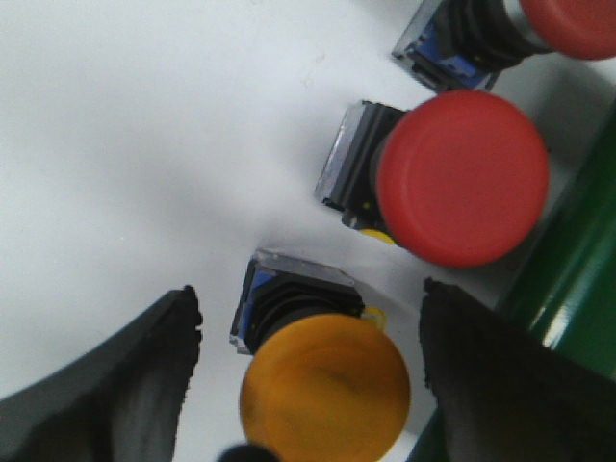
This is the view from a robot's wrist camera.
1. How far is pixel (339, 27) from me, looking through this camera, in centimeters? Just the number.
17
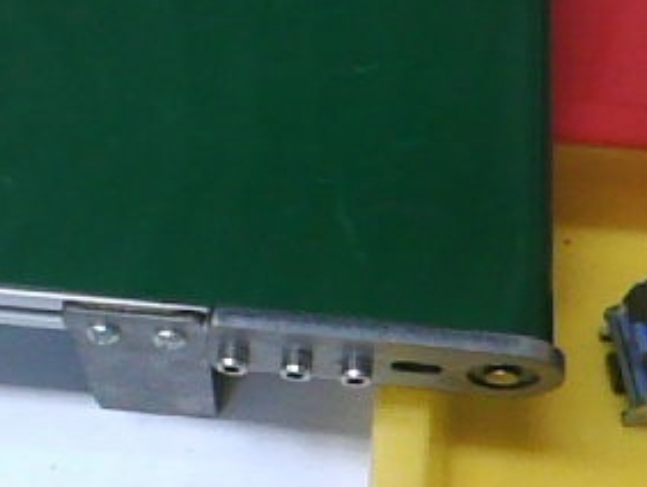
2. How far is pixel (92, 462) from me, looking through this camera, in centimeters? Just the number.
31
